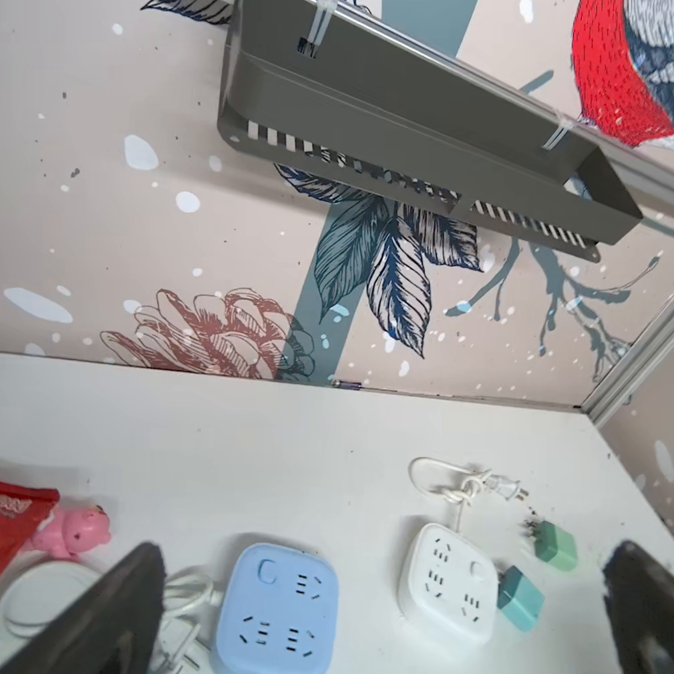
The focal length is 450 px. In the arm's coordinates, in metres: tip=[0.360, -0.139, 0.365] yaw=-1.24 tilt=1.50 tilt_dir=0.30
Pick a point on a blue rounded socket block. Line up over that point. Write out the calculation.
Blue rounded socket block: pixel (276, 628)
Spot straight below the gripper: below the picture
Offset right in the picture ≈ 0.046 m
Offset up in the picture ≈ 0.136 m
Picture right, in the arm's axes = (cos(yaw), sin(yaw)) = (cos(-1.24), sin(-1.24)) = (0.325, -0.946)
Picture up, in the arm's axes = (-sin(yaw), cos(yaw)) = (0.946, 0.325)
Move = offset right × picture right + offset up × picture up = 0.046 × (0.325, -0.946) + 0.136 × (0.946, 0.325) = (0.144, 0.001) m
New position = tip + move = (0.360, -0.139) + (0.144, 0.001) = (0.504, -0.138) m
Length of the move = √(0.144² + 0.001²) = 0.144 m
Lined up before moving (within 0.02 m)? 0.144 ≥ 0.02, so no
